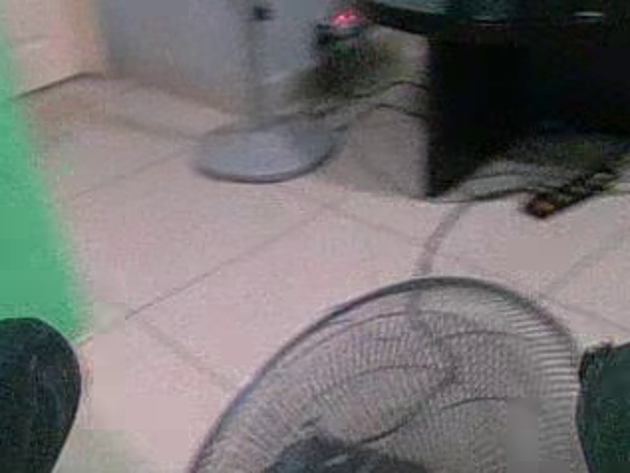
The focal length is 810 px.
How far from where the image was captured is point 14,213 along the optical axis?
0.283 meters

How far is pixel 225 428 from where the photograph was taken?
1.939ft

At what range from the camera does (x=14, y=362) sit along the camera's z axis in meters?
0.082

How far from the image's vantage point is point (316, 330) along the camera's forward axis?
2.033 ft
